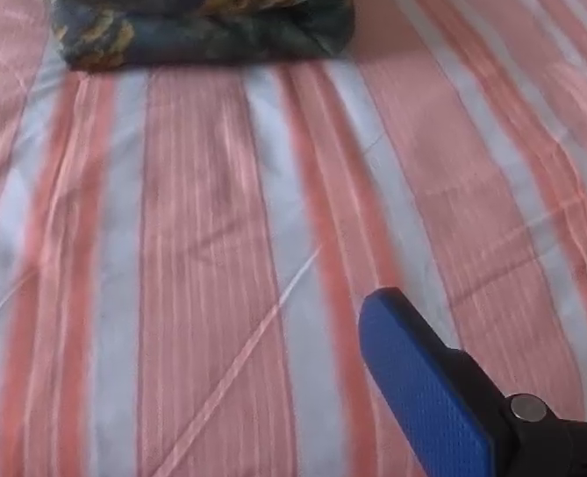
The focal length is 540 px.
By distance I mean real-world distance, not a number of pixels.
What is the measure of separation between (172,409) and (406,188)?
0.692 ft

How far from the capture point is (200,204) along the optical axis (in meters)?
0.355

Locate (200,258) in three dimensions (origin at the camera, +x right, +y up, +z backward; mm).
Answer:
(-56, -12, -332)

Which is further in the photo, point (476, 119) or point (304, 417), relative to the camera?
point (476, 119)

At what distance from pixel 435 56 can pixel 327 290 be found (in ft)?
0.878

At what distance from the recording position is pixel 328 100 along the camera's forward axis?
42.5 cm

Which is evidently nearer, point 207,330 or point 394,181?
point 207,330

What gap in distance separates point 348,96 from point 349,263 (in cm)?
15.8

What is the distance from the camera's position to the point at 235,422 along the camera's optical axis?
27.8cm

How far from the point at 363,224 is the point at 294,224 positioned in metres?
0.046

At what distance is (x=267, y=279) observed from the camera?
328 millimetres

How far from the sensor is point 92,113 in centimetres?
39.7

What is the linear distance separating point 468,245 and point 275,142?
157 mm

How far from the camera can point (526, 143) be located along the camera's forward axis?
414 mm

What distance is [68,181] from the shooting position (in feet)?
1.163

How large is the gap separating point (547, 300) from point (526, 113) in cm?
18.0

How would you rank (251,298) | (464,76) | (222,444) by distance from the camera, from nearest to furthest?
(222,444) < (251,298) < (464,76)

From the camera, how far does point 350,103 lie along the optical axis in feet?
1.395

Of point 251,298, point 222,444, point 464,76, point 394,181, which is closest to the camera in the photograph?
point 222,444

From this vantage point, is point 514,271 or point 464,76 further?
point 464,76

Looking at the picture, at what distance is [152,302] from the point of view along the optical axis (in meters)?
0.312

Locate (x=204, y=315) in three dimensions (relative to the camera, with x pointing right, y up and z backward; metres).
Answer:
(-0.050, -0.044, -0.310)

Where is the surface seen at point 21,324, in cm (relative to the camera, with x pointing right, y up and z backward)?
(-15.5, -5.6, -29.1)
